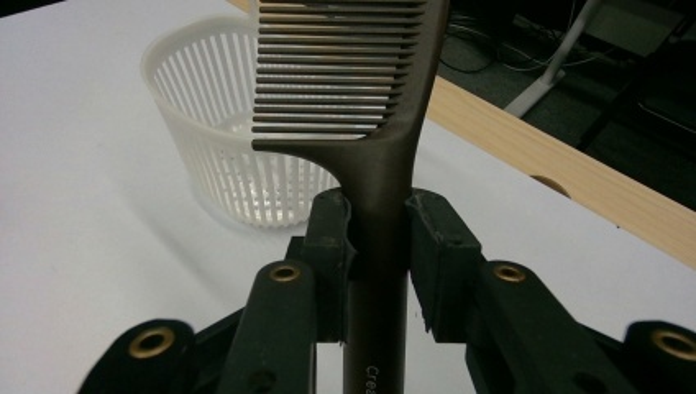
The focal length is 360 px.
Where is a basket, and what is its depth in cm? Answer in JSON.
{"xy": [260, 186], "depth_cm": 20.9}
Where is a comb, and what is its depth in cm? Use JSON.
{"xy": [348, 51], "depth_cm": 8.1}
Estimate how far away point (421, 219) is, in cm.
8.1
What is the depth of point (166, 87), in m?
0.237
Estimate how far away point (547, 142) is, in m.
0.365
